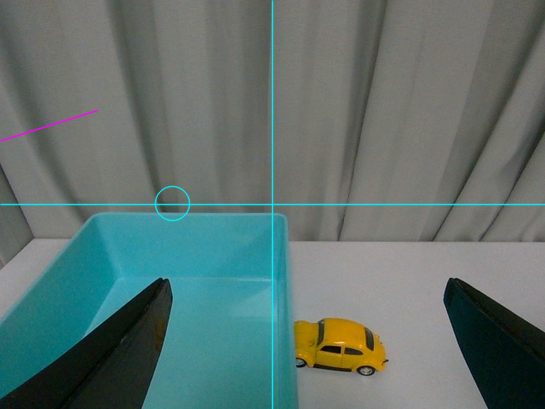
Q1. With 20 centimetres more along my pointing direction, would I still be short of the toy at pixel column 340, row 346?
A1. nope

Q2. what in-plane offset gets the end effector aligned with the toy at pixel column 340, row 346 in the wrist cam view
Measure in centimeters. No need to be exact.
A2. Just 6 centimetres to the right and 22 centimetres down.

